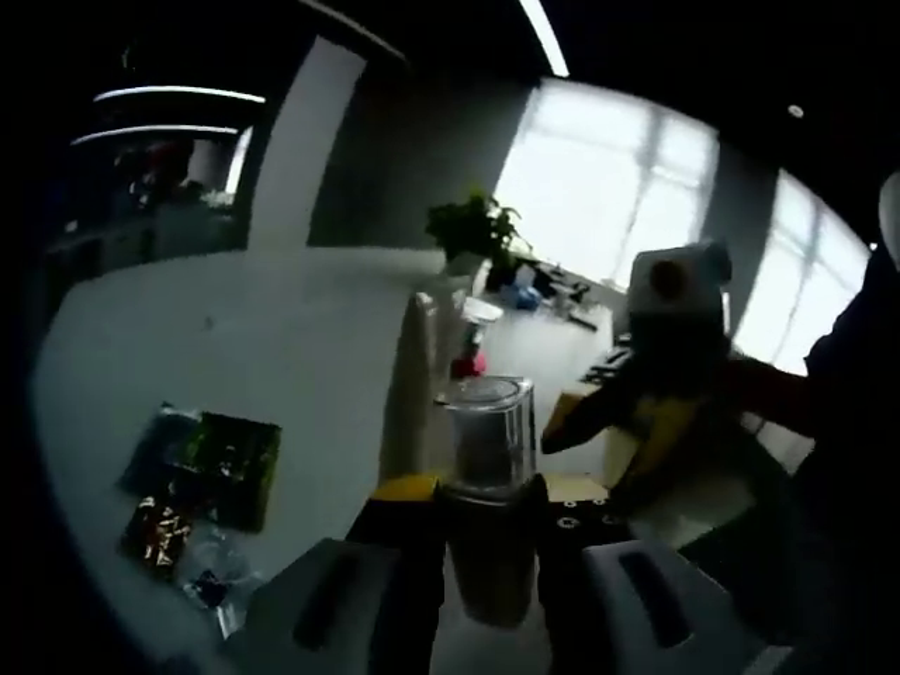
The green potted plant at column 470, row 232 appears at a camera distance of 101.3 centimeters.
